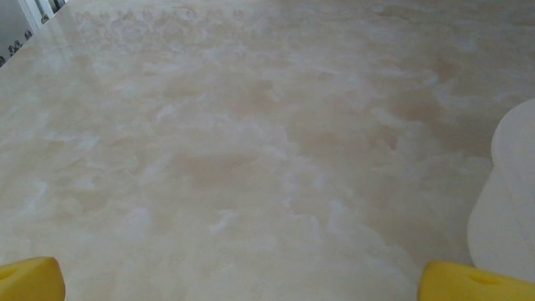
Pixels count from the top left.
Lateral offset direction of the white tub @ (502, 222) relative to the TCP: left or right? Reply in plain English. With respect to the fingers, the white tub @ (502, 222) is located on the right.
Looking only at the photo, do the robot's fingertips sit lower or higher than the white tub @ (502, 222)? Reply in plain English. The robot's fingertips are lower in the photo.
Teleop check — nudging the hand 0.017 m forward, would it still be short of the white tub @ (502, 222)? yes
